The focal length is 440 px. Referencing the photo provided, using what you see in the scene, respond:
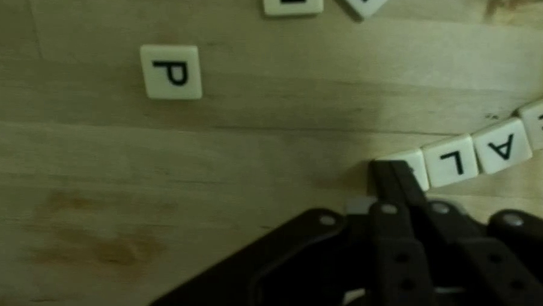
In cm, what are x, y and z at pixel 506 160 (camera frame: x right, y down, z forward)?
(9.0, 0.3, 16.3)

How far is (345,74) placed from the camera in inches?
6.01

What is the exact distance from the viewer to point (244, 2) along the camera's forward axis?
5.60 inches

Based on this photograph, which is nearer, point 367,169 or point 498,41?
point 498,41

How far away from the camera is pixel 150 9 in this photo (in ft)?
0.48

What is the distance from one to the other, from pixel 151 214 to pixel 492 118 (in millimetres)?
140

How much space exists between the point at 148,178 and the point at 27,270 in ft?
0.26

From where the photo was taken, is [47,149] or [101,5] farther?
[47,149]

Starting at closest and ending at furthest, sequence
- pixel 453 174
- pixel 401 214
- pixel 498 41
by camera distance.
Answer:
1. pixel 401 214
2. pixel 498 41
3. pixel 453 174

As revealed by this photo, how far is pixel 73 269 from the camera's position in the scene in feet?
0.68

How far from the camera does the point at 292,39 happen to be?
14.8cm

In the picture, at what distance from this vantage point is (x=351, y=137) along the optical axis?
165 millimetres

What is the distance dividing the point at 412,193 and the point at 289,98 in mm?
55

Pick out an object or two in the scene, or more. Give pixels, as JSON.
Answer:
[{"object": "end tile", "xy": [419, 167]}]

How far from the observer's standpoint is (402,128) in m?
0.16

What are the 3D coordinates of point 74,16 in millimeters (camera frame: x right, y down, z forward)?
(-63, -44, 148)

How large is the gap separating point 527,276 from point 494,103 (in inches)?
3.37

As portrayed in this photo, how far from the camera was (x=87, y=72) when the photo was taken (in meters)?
0.16
